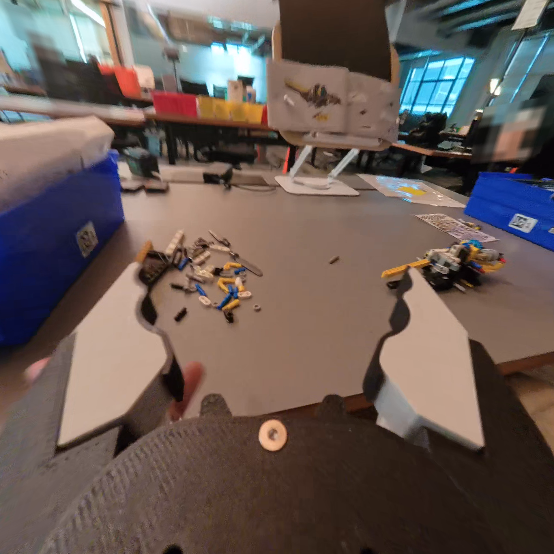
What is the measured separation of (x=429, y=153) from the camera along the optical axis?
2.08 m

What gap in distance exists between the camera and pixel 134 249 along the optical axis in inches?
12.81

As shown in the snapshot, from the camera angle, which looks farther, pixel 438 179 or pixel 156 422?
pixel 438 179

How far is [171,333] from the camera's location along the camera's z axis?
22.0 centimetres

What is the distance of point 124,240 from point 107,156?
0.12 m

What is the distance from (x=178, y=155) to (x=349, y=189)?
141.76 inches

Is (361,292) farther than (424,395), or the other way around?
(361,292)

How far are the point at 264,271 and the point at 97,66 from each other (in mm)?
3070

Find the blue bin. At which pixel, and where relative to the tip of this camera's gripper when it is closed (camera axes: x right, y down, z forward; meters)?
[54, 240], offset (-0.208, -0.020, 0.064)

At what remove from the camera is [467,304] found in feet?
1.01

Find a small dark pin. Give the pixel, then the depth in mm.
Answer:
[333,259], 356 mm

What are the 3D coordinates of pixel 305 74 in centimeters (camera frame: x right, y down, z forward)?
(5.9, -42.6, 49.0)

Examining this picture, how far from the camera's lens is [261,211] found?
49.5 cm

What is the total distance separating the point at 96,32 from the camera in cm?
433.1

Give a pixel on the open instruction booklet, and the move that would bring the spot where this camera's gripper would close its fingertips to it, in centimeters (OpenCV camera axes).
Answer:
[329, 101], offset (11.6, -36.9, 35.7)

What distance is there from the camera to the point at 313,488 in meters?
0.04

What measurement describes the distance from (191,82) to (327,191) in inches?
89.38

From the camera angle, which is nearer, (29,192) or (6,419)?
(6,419)

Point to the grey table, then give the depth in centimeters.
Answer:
(299,315), 25.8 centimeters

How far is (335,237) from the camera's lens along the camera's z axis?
1.416ft

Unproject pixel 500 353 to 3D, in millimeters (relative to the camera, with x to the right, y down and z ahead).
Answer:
(235, 81, 244)
